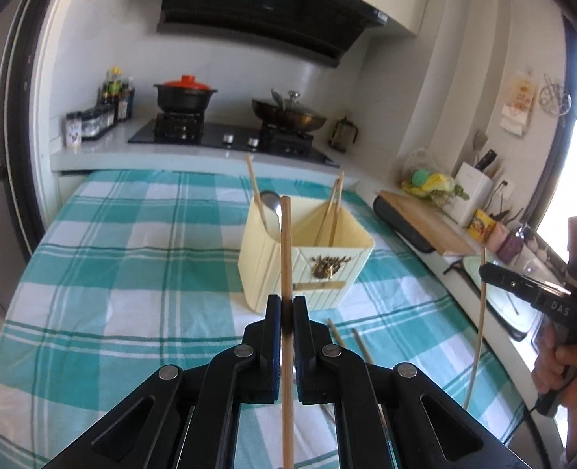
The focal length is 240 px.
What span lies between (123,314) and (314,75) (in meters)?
1.30

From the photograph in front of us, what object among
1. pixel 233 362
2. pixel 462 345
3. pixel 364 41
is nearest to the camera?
pixel 233 362

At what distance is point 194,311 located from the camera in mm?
296

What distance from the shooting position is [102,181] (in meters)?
0.48

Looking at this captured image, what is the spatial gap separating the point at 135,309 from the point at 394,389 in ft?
1.03

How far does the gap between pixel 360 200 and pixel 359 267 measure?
0.55 metres

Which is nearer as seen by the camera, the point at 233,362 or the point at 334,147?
the point at 233,362

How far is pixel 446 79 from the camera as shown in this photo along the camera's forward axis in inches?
29.78

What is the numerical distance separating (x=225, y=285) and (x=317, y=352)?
0.29 m

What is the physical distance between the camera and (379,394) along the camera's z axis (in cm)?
6.2

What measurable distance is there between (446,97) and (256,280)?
115.4 cm

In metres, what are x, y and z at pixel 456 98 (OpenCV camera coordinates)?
(0.755, -0.614, 0.770)

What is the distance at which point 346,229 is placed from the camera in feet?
1.25

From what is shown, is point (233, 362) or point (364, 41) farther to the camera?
point (364, 41)

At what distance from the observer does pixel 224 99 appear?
1.03 m

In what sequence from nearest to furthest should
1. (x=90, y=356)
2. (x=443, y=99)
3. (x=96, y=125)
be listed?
(x=90, y=356) < (x=96, y=125) < (x=443, y=99)

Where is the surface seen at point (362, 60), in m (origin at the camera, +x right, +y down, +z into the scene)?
(0.421, -0.990, 1.079)

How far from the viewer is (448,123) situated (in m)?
0.84

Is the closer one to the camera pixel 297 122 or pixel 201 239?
pixel 201 239

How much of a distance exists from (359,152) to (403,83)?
1.406ft

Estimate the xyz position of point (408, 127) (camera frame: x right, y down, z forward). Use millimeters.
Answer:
(503, -449, 864)

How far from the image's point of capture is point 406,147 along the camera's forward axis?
921mm

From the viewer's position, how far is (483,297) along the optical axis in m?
0.18
